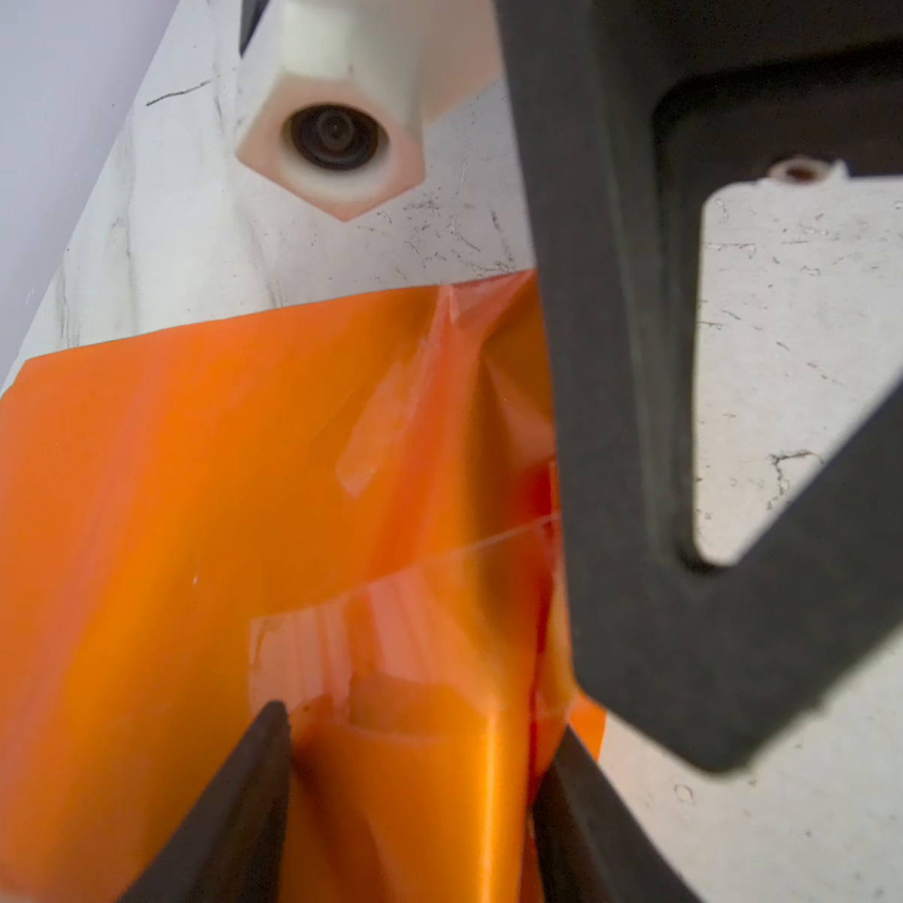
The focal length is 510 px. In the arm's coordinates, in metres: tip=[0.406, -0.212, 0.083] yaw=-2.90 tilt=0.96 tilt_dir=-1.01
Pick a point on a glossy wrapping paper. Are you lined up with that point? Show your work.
Glossy wrapping paper: at (269, 506)
Where the gripper would land if lowered vertically: (413, 734)
Offset right in the image: about -0.032 m
Offset up in the image: about 0.043 m
Image right, in the arm's axes = (cos(yaw), sin(yaw)) = (cos(-2.90), sin(-2.90)) = (-0.971, -0.239)
Image up, in the arm's axes = (-sin(yaw), cos(yaw)) = (0.239, -0.971)
Move = offset right * image right + offset up * image up = -0.032 * (-0.971, -0.239) + 0.043 * (0.239, -0.971) = (0.041, -0.034) m
Target = tip + move = (0.406, -0.212) + (0.041, -0.034) = (0.447, -0.246) m
Length of the move = sqrt(0.041^2 + (-0.034)^2) = 0.053 m
Lined up (within 0.02 m)? 0.053 >= 0.02, so no
